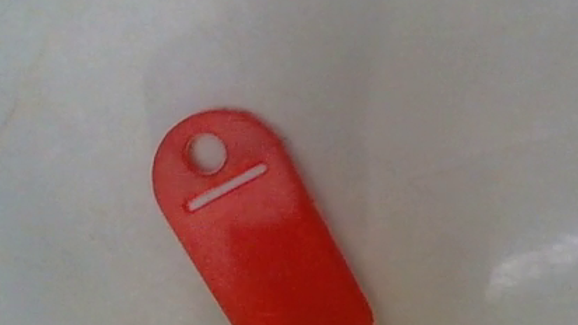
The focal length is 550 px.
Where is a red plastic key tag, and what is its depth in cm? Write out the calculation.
Location: (261, 261)
Opposite edges: (205, 282), (322, 217)
Size in the image = sqrt((322 - 205)^2 + (282 - 217)^2) = 134 px
Actual size ≈ 2.2 cm
Depth = focal length * actual size / size in the image = 550 * 2.2 / 134 = 9.0 cm
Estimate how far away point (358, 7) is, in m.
0.078
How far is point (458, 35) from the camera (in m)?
0.079
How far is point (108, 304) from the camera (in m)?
0.095
